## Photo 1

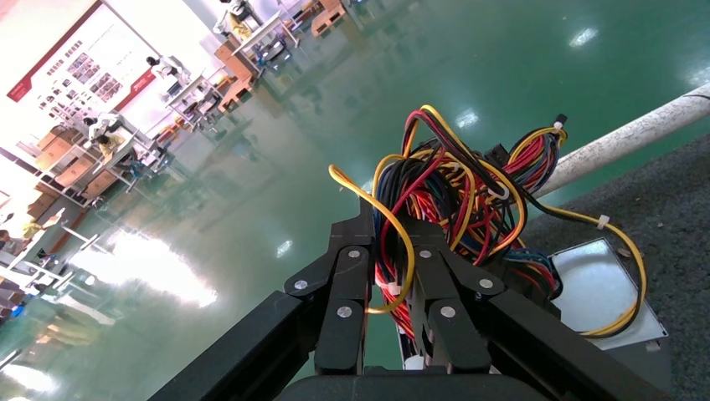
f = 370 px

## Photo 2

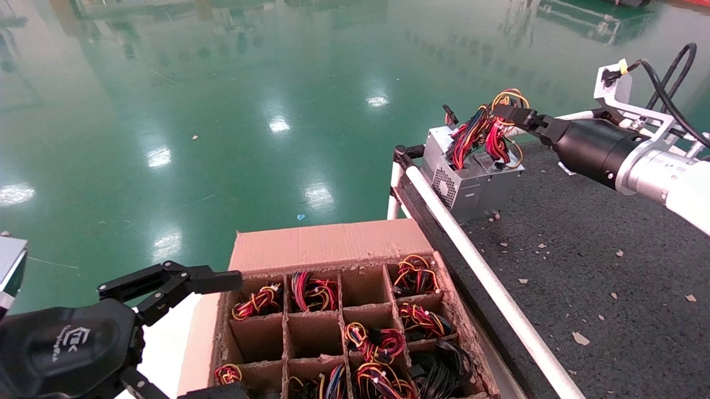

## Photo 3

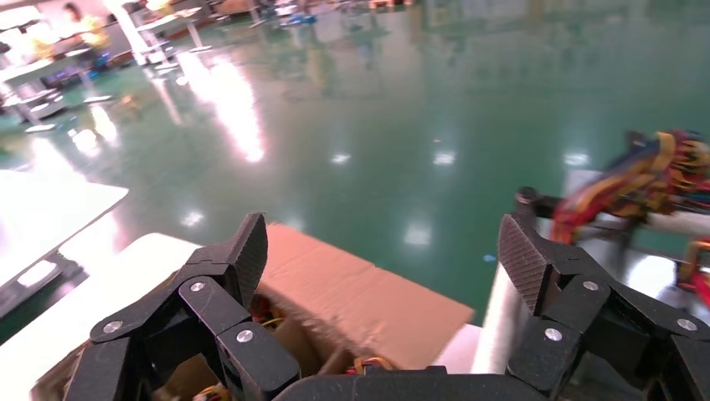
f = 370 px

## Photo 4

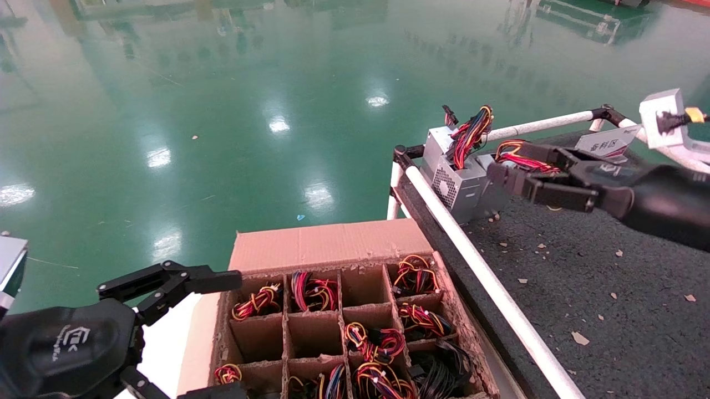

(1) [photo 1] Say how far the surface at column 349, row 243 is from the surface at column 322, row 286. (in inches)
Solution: 1.1 inches
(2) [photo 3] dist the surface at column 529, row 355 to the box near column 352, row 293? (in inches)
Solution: 16.9 inches
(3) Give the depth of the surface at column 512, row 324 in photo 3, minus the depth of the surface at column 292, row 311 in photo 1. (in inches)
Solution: 10.6 inches
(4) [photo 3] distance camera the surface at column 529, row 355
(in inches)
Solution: 2.9 inches
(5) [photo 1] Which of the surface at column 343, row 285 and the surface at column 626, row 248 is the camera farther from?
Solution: The surface at column 626, row 248
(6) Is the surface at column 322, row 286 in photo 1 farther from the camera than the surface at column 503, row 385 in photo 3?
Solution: Yep
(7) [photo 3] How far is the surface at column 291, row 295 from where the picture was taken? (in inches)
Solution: 19.0 inches
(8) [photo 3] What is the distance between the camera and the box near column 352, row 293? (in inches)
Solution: 19.4 inches
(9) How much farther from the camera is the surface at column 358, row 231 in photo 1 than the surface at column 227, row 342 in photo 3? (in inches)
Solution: 2.3 inches
